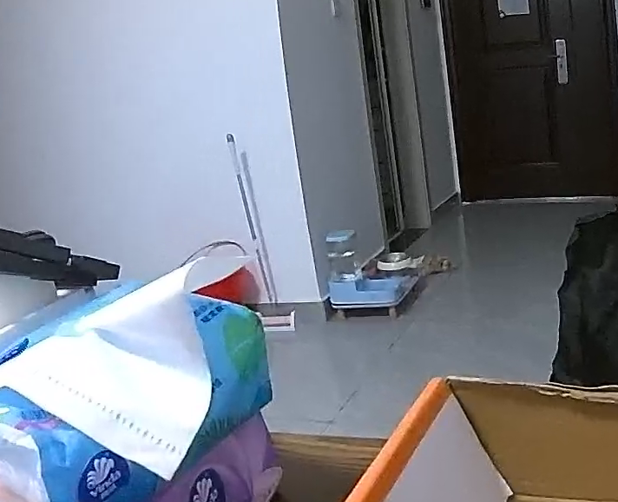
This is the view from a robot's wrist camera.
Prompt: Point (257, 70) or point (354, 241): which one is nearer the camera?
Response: Point (257, 70)

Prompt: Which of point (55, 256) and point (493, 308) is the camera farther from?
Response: Point (493, 308)

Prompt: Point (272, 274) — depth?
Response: 2.79 m

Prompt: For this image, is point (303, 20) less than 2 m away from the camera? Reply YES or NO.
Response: NO

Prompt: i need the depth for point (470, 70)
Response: 4.27 m

